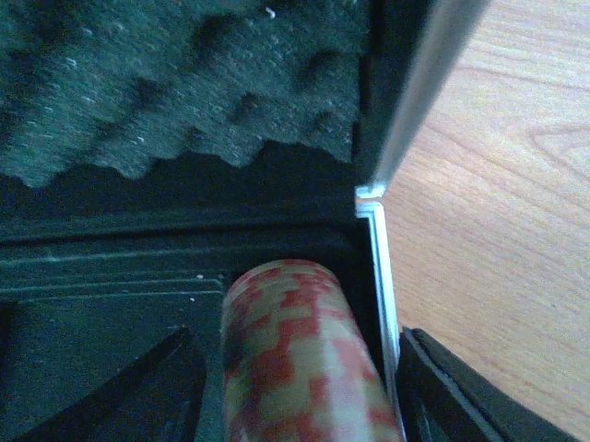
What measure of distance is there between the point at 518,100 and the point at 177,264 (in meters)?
0.15

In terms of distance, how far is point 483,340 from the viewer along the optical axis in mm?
127

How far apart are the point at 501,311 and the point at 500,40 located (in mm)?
122

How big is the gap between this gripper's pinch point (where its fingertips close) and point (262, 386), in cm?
1.8

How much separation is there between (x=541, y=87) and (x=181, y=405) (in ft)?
0.59

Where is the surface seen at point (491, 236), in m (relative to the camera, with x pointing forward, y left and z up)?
(0.137, -0.075, -0.006)

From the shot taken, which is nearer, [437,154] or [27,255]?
[27,255]

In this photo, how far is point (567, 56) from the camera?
157 mm

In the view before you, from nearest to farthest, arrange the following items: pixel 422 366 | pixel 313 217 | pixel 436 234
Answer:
1. pixel 422 366
2. pixel 313 217
3. pixel 436 234

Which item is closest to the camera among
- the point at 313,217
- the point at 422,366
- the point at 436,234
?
the point at 422,366

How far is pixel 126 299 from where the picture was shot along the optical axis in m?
0.14

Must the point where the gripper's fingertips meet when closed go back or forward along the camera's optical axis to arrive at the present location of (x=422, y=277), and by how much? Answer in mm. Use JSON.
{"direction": "forward", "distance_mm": 41}

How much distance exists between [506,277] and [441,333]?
0.106ft

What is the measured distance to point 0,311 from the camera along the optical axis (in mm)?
142

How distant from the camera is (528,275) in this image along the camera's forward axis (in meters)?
0.13

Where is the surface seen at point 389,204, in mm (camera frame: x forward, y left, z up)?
(146, -38, 6)

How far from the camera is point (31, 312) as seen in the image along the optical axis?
140 millimetres

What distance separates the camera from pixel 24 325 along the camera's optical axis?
0.14 m

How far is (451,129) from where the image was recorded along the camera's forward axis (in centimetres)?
15.3

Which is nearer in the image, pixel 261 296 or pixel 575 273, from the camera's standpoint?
pixel 261 296

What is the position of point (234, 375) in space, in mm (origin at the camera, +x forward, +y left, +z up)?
(85, 14, -37)

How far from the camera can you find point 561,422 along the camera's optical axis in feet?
0.38

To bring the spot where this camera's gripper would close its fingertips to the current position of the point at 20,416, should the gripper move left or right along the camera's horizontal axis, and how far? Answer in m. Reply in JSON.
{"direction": "left", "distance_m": 0.100}

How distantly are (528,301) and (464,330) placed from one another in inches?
1.01

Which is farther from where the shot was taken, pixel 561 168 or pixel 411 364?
pixel 561 168

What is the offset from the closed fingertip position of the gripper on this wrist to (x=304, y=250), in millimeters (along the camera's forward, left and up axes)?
(20, -2, 24)

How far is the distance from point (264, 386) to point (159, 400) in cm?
2.4
